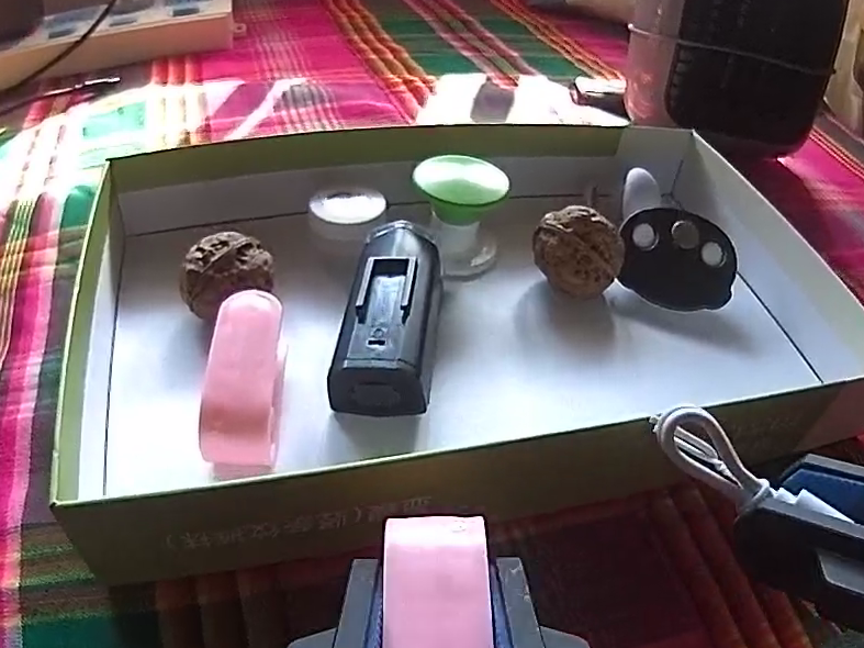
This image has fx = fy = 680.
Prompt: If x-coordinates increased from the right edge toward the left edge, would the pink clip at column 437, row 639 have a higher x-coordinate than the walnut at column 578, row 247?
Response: yes

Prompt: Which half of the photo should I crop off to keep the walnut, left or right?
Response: left

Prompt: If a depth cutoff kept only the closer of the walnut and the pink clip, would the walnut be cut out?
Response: yes

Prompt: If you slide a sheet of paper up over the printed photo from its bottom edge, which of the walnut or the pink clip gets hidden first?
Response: the pink clip

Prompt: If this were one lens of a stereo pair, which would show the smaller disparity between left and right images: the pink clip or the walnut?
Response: the walnut

